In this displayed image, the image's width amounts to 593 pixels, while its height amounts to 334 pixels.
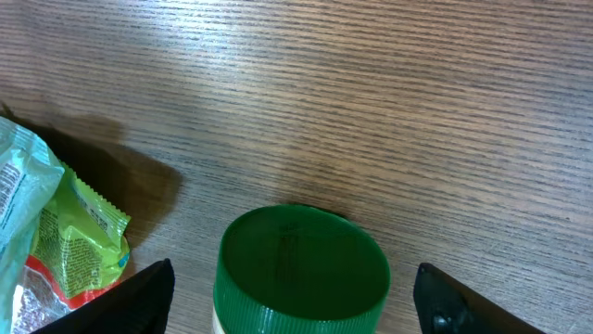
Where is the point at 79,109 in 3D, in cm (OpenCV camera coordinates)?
(-11.5, -3.1, 16.0)

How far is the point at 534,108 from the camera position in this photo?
0.112 metres

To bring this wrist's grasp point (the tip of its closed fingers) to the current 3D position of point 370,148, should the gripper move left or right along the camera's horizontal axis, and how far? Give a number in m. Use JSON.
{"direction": "right", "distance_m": 0.034}

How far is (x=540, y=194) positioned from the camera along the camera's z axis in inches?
4.78

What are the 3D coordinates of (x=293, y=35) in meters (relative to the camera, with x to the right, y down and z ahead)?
(0.000, -0.053, 0.123)

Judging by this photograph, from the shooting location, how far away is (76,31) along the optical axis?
0.145 metres

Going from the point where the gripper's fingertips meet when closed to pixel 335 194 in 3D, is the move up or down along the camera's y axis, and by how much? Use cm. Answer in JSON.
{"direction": "up", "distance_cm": 2.2}

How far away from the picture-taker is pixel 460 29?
4.28 inches

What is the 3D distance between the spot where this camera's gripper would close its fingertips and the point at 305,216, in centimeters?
4.2

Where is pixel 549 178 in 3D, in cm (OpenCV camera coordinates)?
(10.2, 0.5, 11.9)

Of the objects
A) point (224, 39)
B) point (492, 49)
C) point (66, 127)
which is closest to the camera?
point (492, 49)

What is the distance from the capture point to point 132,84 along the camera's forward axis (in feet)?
0.484

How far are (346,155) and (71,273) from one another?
165 mm

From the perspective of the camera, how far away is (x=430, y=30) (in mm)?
111

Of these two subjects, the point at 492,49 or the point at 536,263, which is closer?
the point at 492,49

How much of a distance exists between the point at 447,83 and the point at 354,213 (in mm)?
69

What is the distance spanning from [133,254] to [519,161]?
0.692 ft

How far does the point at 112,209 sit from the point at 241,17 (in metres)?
0.109

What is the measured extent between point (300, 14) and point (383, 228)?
0.101 m

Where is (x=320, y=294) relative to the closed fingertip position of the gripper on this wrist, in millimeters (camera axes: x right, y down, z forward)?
(9, 7, 2)

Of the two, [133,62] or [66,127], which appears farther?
[66,127]

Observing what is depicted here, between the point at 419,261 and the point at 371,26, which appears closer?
the point at 371,26

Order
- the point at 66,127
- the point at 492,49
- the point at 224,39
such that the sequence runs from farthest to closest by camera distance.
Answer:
the point at 66,127
the point at 224,39
the point at 492,49

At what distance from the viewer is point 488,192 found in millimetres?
126

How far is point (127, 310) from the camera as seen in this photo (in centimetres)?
6.9

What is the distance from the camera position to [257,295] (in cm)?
9.3

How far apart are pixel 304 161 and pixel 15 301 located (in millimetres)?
213
